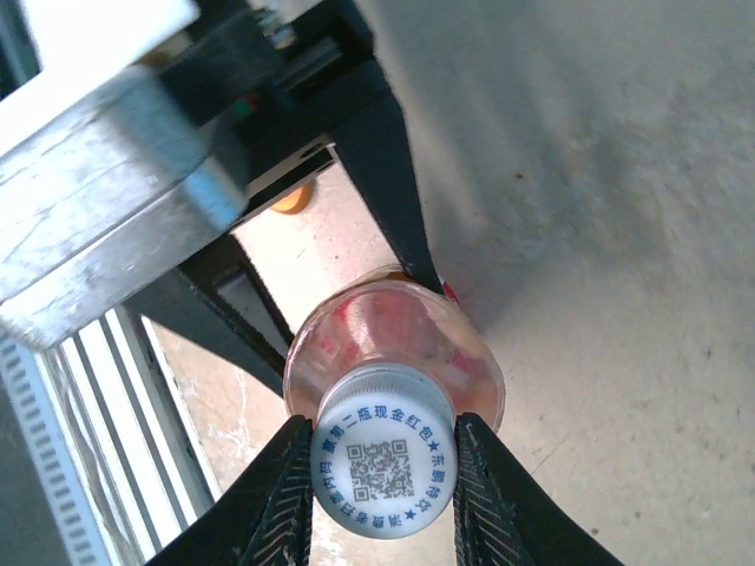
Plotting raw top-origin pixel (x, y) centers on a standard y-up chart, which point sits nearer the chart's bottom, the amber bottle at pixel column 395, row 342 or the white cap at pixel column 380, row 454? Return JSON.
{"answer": "the amber bottle"}
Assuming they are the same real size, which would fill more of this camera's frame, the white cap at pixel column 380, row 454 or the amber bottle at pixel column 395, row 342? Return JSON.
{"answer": "the white cap"}
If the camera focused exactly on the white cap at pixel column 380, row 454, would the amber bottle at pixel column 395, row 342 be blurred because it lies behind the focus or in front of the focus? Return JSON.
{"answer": "behind the focus"}
